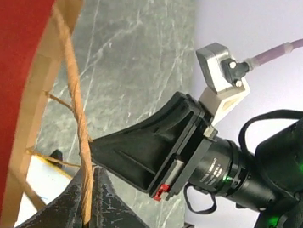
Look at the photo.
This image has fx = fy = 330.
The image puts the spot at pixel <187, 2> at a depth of 862 mm.
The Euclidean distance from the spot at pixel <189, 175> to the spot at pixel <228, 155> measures 48 mm.
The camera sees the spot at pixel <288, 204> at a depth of 347 mm.
